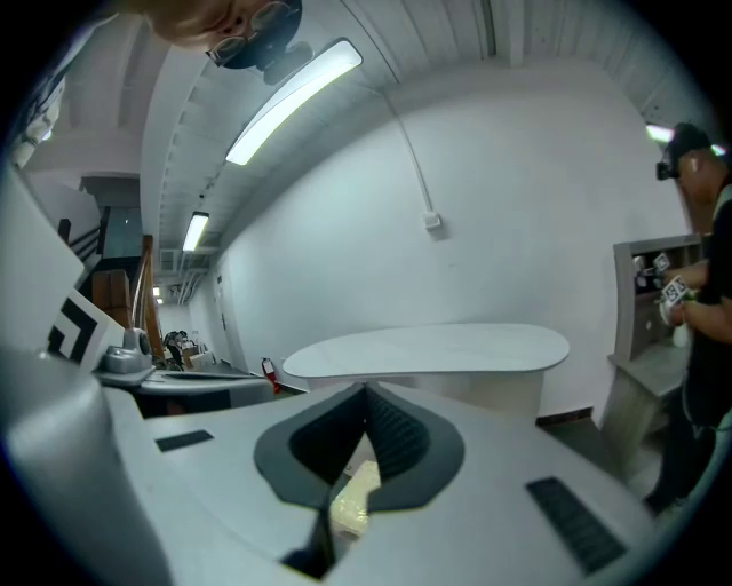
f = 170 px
- pixel (483, 190) camera depth: 72.0 cm
- estimated depth of pixel (275, 374): 183.0 cm
- pixel (504, 164) z distance from camera: 63.6 cm
- line length pixel (275, 374) to pixel (483, 190): 254.3 cm
- relative depth pixel (228, 256) wrt pixel (359, 174): 119.5 cm
- pixel (246, 283) vs pixel (394, 139) depth delta: 104.1 cm
- est. distance pixel (394, 139) to pixel (504, 164): 69.9 cm
